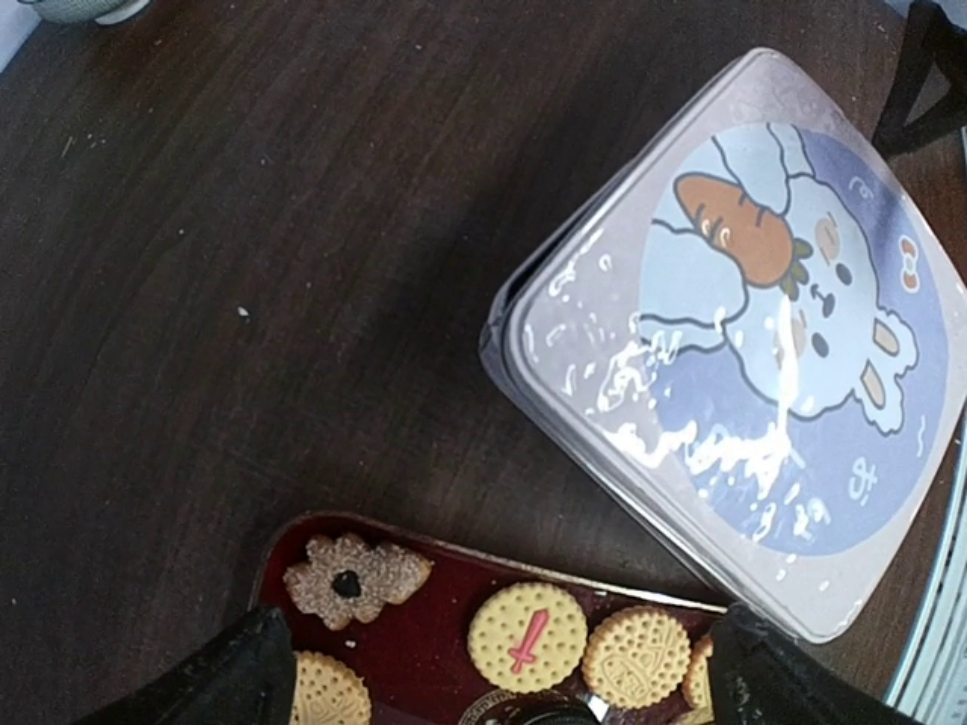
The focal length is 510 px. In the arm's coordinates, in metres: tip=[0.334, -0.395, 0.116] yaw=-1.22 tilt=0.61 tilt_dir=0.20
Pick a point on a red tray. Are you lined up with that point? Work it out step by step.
Red tray: pixel (411, 657)
Going straight down, the gripper lands at: (475, 561)
Gap right in the image ≈ -0.025 m
Gap up in the image ≈ -0.043 m
Image right, in the arm's axes = (cos(yaw), sin(yaw)) = (cos(-1.22), sin(-1.22)) = (0.344, -0.939)
Image up, in the arm's axes = (-sin(yaw), cos(yaw)) = (0.939, 0.344)
Move = gap right × image right + gap up × image up = -0.025 × (0.344, -0.939) + (-0.043) × (0.939, 0.344) = (-0.049, 0.009) m
Target = tip + move = (0.334, -0.395) + (-0.049, 0.009) = (0.285, -0.386) m
Distance to move = √((-0.049)² + 0.009²) = 0.050 m
Lined up (within 0.02 m)? 0.050 ≥ 0.02, so no
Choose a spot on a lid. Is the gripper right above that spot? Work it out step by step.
Lid: pixel (733, 340)
Going straight down, the gripper lands at: (475, 561)
Gap right in the image ≈ 0.076 m
Gap up in the image ≈ 0.074 m
Image right, in the arm's axes = (cos(yaw), sin(yaw)) = (cos(-1.22), sin(-1.22)) = (0.344, -0.939)
Image up, in the arm's axes = (-sin(yaw), cos(yaw)) = (0.939, 0.344)
Move = gap right × image right + gap up × image up = 0.076 × (0.344, -0.939) + 0.074 × (0.939, 0.344) = (0.096, -0.046) m
Target = tip + move = (0.334, -0.395) + (0.096, -0.046) = (0.430, -0.441) m
Distance to move = √(0.096² + (-0.046)²) = 0.106 m
Lined up (within 0.02 m)? 0.106 ≥ 0.02, so no
